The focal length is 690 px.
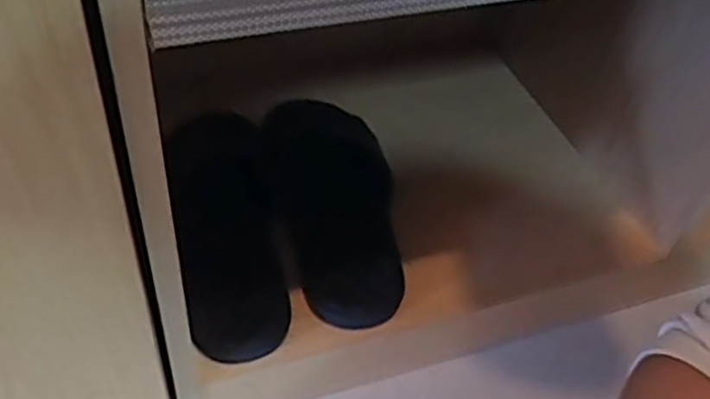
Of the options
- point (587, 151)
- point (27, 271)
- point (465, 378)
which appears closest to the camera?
point (27, 271)

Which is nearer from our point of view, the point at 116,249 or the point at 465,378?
the point at 116,249

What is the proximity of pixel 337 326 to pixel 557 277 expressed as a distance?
0.762ft

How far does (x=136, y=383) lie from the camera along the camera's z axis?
497 mm

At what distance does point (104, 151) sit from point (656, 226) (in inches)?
23.39

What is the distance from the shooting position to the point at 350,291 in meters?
0.61

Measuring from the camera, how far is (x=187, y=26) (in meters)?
0.31

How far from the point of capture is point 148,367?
0.49m

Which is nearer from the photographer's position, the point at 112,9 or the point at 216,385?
the point at 112,9

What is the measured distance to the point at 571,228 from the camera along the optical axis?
0.72 m

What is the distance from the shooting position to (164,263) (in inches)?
16.87

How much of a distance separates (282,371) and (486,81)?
431 millimetres

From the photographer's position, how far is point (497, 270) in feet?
2.21

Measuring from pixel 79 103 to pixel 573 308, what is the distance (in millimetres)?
560

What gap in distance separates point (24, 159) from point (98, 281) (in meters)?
0.10

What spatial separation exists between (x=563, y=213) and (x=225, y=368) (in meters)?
0.39

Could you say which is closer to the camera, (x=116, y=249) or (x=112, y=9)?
(x=112, y=9)

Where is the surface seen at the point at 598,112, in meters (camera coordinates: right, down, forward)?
(0.284, -0.101, 0.805)

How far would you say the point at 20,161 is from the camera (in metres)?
0.32

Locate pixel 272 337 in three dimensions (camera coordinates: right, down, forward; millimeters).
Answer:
(-70, 118, 589)

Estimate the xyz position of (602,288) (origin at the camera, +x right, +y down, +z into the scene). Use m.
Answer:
(0.254, 0.092, 0.708)

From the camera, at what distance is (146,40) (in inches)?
12.13

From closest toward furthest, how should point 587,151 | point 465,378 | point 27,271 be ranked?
point 27,271 → point 465,378 → point 587,151
